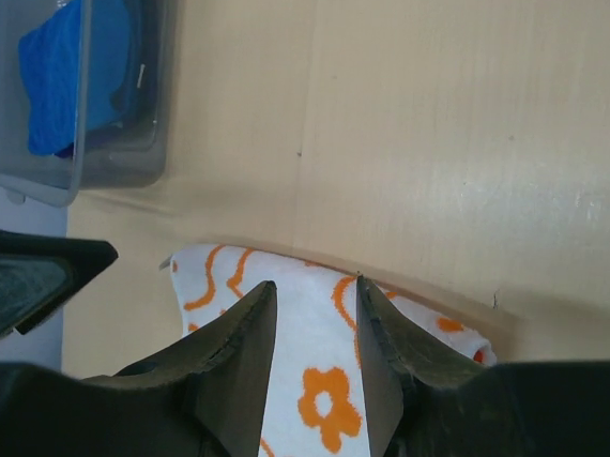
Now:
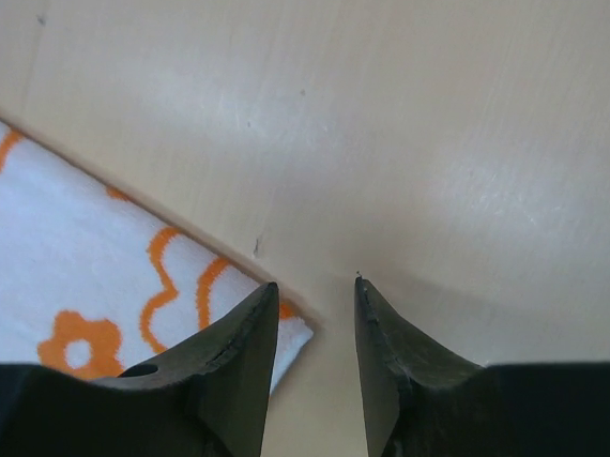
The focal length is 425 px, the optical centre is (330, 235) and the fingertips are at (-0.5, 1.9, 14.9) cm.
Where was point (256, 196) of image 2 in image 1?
[485, 250]
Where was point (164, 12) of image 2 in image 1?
[379, 114]
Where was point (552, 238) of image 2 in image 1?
out of view
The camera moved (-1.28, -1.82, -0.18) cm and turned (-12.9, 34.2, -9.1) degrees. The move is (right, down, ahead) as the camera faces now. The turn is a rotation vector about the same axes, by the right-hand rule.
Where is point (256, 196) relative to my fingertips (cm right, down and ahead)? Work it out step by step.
In image 1: (485, 250)
Lens distortion: small
With the camera's turn undone = (485, 250) rotated by (12.9, -34.2, 9.1) degrees = (227, 155)
Parallax in y = 155 - 196 = -41 px
Pixels from centre = 155 - 235 = -80 px
Depth = (focal length * move down - pixels from centre * move ahead) / parallax = (425 * (-1.82) - (-80) * (-0.18)) / (-41) = (-773.5 - 14.4) / (-41) = -787.9 / (-41) = 19.2 cm
Right of the camera = (x - centre x) * depth / focal length = (256 - 330) * 19.2 / 425 = -3.3 cm
Down from the camera = (y - centre y) * depth / focal length = (196 - 235) * 19.2 / 425 = -1.8 cm
Offset = (right, down, depth) - fingertips = (-3.3, -1.8, 19.2) - (-0.5, 1.9, 14.9) = (-2.8, -3.7, 4.3) cm
Between the fingers? no
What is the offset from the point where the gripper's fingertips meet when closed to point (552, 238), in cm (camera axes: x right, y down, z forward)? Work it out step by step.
In image 1: out of view, so can't triangulate
Estimated depth ~ 17.3 cm
Right of the camera = (x - centre x) * depth / focal length = (552 - 330) * 17.3 / 425 = 9.0 cm
Down from the camera = (y - centre y) * depth / focal length = (238 - 235) * 17.3 / 425 = 0.1 cm
Offset = (right, down, depth) - fingertips = (9.0, 0.1, 17.3) - (-0.5, 1.9, 14.9) = (9.5, -1.8, 2.4) cm
Between the fingers? no
